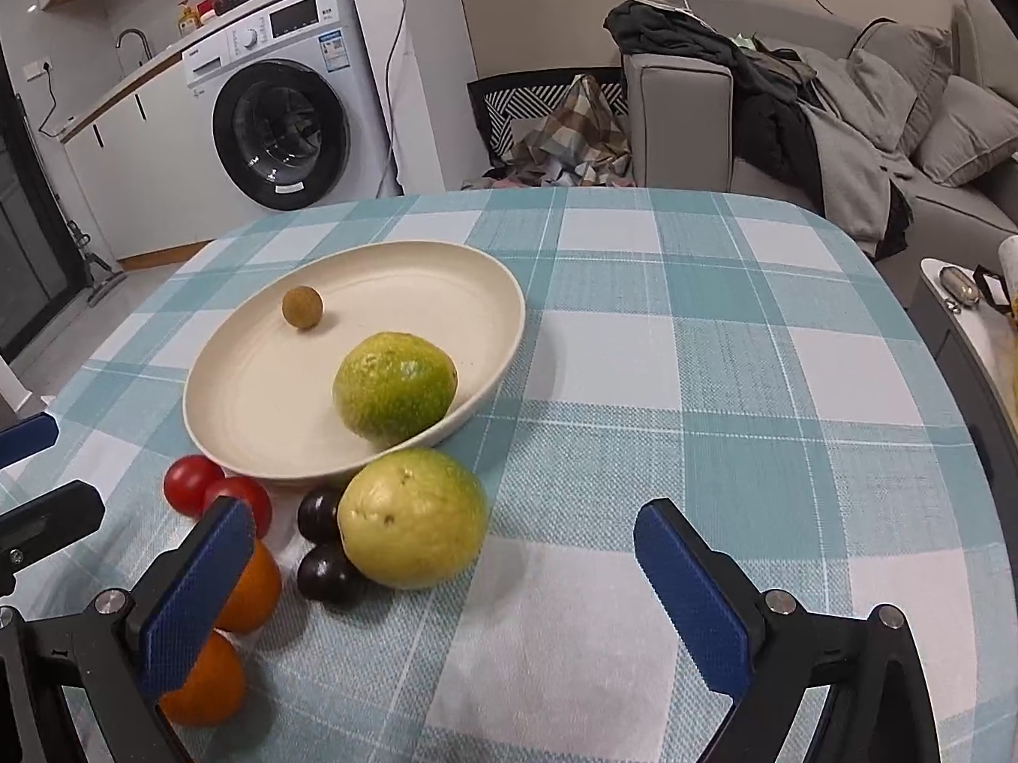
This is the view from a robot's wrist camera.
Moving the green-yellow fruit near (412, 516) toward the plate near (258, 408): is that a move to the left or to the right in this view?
Left
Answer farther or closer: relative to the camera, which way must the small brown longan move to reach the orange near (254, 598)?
Closer
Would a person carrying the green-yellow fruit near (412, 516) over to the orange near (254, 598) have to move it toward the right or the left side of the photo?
Left
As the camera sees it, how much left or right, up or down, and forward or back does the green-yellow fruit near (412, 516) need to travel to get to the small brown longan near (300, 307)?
Left: 83 mm, up: 86 mm, forward: 149 mm
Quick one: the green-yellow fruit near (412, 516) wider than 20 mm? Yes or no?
Yes
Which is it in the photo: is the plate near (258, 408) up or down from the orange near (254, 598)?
Up
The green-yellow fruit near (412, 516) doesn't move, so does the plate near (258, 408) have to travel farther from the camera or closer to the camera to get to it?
Closer
